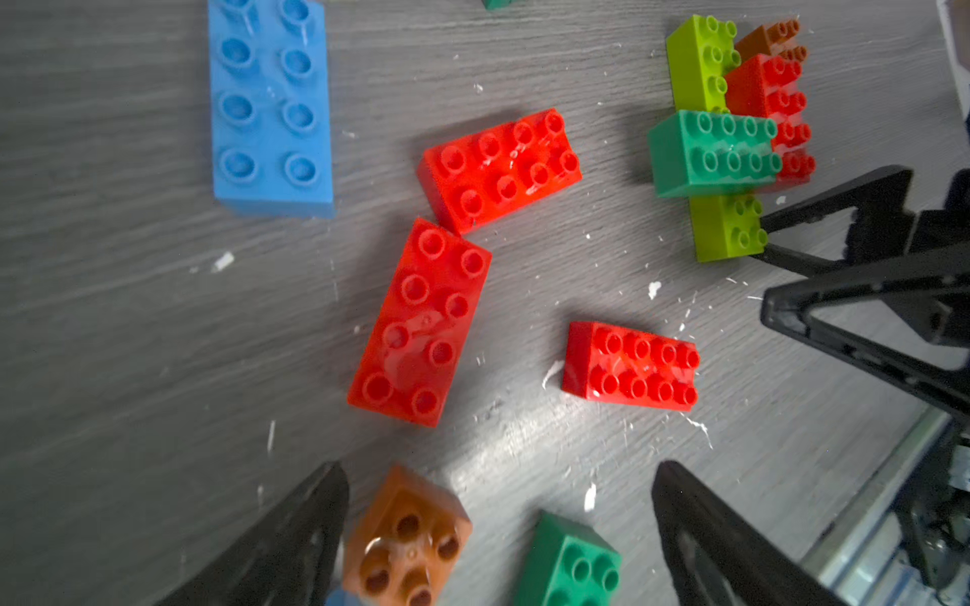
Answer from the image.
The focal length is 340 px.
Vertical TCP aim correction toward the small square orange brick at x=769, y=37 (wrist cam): up
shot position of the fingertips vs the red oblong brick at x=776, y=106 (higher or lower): lower
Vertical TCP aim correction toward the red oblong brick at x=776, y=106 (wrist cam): up
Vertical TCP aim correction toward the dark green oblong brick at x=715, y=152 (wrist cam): up
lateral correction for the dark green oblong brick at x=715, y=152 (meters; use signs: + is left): -0.105
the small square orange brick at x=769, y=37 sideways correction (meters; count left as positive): -0.176
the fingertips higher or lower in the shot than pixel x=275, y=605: higher
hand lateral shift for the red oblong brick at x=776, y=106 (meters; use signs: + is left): -0.150
